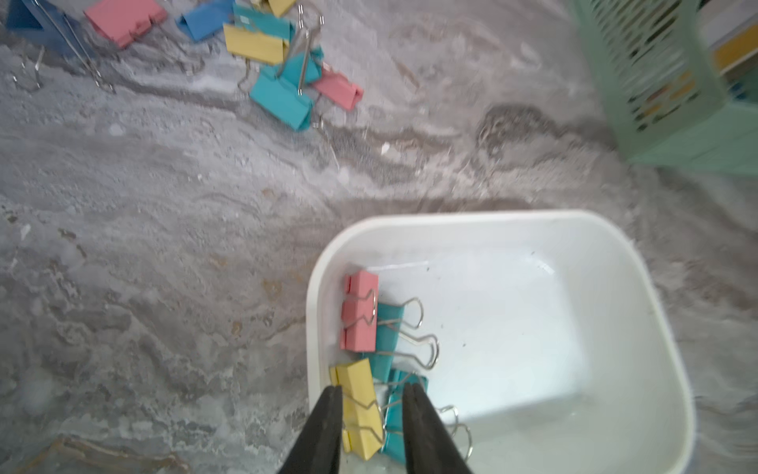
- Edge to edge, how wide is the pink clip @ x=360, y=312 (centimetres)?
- That'd be about 2.4 cm.
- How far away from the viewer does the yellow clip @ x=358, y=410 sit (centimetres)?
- 15.9 cm from the camera.
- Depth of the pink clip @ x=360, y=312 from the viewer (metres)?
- It's about 0.173 m away.
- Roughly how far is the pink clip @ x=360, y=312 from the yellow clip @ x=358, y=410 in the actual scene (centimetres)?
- That's roughly 5.3 cm.
